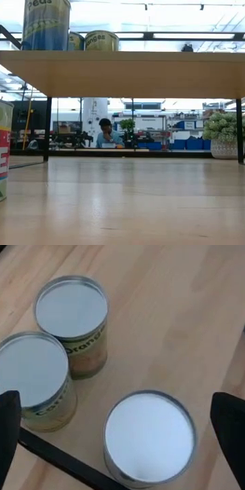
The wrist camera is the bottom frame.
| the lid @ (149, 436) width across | 3 inches |
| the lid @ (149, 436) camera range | 9 inches |
